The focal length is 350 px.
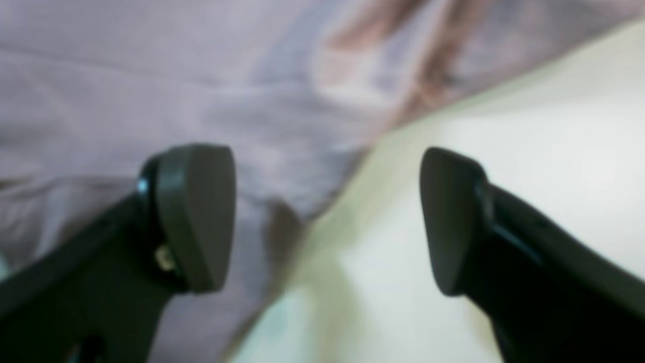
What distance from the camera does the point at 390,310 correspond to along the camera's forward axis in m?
0.164

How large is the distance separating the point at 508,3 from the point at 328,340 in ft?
0.561

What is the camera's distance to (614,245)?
0.154 metres

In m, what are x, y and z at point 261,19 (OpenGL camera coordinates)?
(-0.027, 0.071, -0.158)

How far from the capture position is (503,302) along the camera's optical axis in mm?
72

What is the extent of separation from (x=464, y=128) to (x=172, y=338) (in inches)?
6.68

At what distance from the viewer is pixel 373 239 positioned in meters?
0.161

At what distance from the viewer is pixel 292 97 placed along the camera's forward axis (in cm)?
15.4

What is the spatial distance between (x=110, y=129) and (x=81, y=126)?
14 millimetres

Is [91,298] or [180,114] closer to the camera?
[91,298]

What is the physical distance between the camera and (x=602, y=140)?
0.152 metres

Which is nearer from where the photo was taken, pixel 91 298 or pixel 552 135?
pixel 91 298

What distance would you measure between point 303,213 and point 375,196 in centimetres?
3.3

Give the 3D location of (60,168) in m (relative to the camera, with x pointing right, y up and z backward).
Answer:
(-0.120, 0.006, -0.163)

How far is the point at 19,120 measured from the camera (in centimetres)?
16.5

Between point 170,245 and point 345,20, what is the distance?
0.119 meters

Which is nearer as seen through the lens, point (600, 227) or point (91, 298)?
point (91, 298)

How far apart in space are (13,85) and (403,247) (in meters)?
0.194

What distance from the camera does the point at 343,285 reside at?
164 millimetres

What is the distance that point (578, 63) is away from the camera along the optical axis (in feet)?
0.495

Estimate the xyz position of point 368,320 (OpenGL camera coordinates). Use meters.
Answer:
(0.022, -0.066, -0.165)
